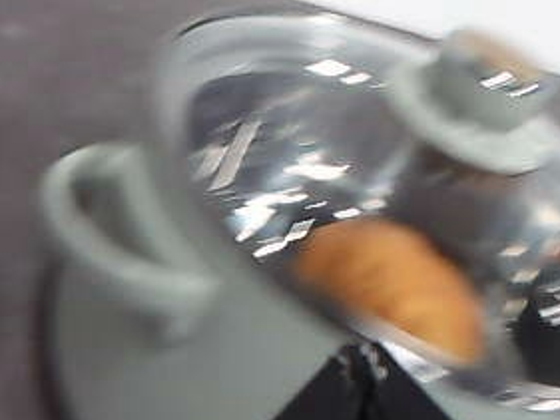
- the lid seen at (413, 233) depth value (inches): 15
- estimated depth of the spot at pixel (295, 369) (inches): 11
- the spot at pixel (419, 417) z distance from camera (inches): 4
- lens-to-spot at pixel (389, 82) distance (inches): 14
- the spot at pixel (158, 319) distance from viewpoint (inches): 11
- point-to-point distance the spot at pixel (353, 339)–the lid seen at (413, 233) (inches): 5
